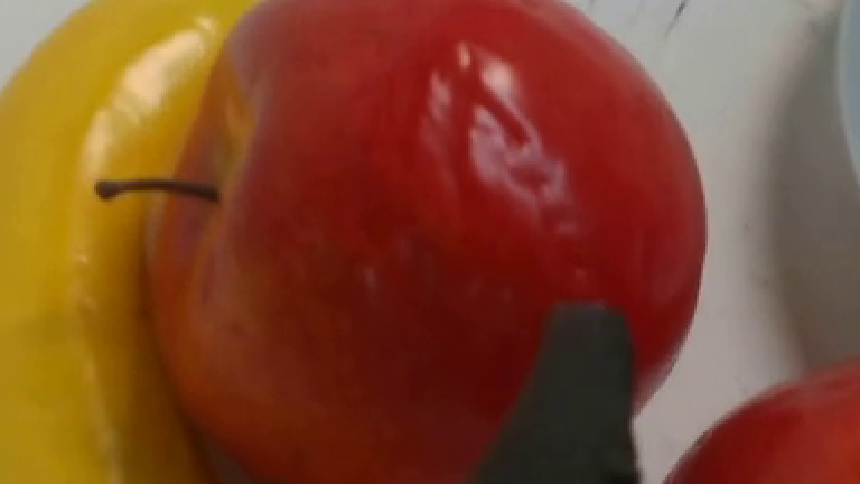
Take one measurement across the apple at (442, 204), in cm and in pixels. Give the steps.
Real size ≈ 7.8 cm
Edge pixels: (160, 348), (662, 94)
Size in pixels = √((662 − 160)² + (348 − 94)²) = 563 px
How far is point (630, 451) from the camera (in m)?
0.094
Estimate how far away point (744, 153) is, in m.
0.246
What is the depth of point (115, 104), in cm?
22.0
